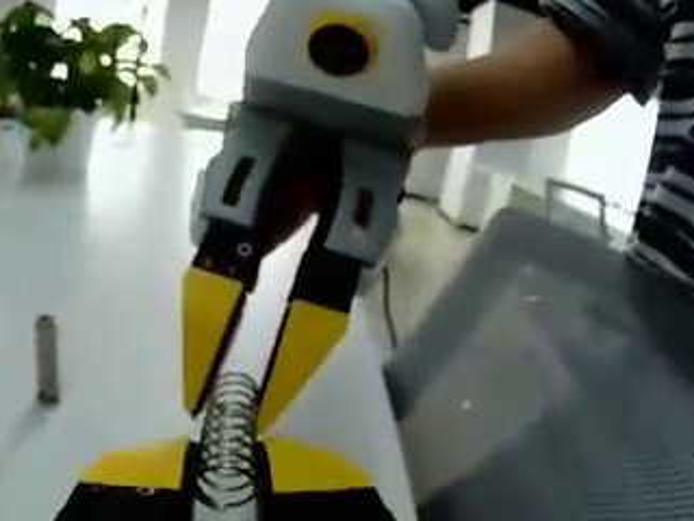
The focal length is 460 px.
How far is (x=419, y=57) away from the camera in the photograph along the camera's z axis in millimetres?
167

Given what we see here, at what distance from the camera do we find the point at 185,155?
117.2cm

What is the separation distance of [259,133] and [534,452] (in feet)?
0.781

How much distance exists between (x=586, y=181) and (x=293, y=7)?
433.7cm

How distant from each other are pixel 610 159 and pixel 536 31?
4.038 m

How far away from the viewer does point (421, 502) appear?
28.0 cm

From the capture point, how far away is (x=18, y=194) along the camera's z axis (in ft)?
1.843

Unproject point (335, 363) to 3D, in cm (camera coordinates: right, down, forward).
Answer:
(-0.8, 8.3, 36.8)

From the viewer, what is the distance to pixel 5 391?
8.48 inches

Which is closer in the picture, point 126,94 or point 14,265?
point 14,265

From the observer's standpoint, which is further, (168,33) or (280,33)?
(168,33)

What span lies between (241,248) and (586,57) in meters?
0.311

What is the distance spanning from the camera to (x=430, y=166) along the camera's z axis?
5045mm

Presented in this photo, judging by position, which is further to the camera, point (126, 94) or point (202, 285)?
point (126, 94)

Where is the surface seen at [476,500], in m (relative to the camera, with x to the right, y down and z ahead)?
(0.088, 0.147, 0.252)

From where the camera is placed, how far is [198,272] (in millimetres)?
150

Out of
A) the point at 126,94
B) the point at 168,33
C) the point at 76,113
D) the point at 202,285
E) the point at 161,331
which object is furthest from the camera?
the point at 168,33

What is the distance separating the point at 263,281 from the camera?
488 mm

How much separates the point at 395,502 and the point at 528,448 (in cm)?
8.7

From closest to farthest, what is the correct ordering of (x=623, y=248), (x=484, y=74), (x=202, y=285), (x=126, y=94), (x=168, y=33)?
1. (x=202, y=285)
2. (x=623, y=248)
3. (x=484, y=74)
4. (x=126, y=94)
5. (x=168, y=33)

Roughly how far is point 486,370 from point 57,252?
1.404 ft

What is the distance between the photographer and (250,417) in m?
0.137

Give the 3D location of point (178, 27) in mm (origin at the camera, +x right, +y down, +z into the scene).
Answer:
(-1688, -2492, 4187)
